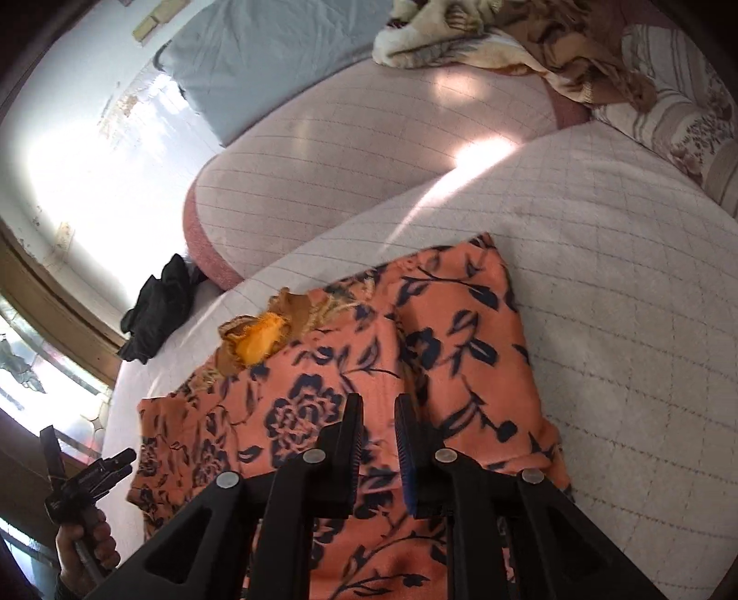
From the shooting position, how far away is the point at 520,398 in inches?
5.31

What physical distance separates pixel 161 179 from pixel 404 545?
93.9cm

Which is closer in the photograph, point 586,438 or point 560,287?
point 586,438

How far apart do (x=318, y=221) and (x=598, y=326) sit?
1.325 feet

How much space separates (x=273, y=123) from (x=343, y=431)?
0.483m

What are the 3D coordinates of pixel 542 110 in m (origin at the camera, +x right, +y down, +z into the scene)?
(0.259, -0.298, 0.306)

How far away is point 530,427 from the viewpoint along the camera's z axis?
0.121 m

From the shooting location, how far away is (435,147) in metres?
0.367

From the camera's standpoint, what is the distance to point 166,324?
0.468 meters

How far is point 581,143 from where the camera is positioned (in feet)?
0.897

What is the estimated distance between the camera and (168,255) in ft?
2.636

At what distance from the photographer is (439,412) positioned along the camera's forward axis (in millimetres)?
158

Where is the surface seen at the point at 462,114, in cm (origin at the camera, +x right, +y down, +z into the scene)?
(13.1, -27.0, 33.3)

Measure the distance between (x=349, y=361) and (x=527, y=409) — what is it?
0.437 ft

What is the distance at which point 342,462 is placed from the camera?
0.247 feet

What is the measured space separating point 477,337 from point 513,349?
26mm

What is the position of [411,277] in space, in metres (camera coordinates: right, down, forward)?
(0.035, -0.018, 0.233)

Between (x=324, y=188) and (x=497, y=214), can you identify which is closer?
(x=497, y=214)

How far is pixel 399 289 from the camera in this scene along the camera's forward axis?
0.769 ft

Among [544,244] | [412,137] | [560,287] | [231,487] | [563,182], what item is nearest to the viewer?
[231,487]

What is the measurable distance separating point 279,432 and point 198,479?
4.90 inches

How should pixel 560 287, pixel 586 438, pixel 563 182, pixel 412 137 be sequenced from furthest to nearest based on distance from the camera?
pixel 412 137 → pixel 563 182 → pixel 560 287 → pixel 586 438
